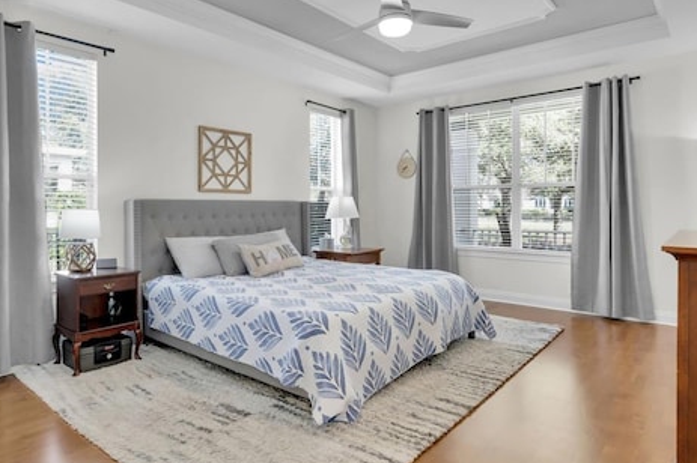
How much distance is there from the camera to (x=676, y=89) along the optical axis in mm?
4680

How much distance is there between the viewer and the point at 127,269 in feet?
11.8

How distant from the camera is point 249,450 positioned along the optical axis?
2261 mm

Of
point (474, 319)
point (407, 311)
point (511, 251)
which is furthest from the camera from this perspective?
point (511, 251)

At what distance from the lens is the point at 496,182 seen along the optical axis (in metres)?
5.86

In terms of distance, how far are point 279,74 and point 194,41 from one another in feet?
3.90

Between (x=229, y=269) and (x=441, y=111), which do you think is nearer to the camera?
(x=229, y=269)

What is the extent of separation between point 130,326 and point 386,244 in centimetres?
404

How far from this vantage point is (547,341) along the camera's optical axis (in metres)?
4.09

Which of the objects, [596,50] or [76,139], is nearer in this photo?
[76,139]

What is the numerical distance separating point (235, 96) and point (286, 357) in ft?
10.3

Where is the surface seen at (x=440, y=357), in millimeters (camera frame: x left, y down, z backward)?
(-684, 941, -3623)

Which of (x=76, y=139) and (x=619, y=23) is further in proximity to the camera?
(x=619, y=23)

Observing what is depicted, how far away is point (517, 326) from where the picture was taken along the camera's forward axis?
4.56 m

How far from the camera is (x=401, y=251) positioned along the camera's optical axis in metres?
6.70

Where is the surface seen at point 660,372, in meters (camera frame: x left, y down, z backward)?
(-2.15, 0.97, -3.41)

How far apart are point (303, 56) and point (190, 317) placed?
287 cm

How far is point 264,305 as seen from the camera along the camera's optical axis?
289 cm

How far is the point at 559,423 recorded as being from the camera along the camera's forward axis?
2.64m

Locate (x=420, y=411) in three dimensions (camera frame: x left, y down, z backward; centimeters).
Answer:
(-40, 101, -273)

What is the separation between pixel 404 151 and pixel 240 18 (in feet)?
10.4

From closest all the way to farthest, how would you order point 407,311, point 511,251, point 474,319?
point 407,311, point 474,319, point 511,251

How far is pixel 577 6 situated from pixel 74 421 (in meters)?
4.72
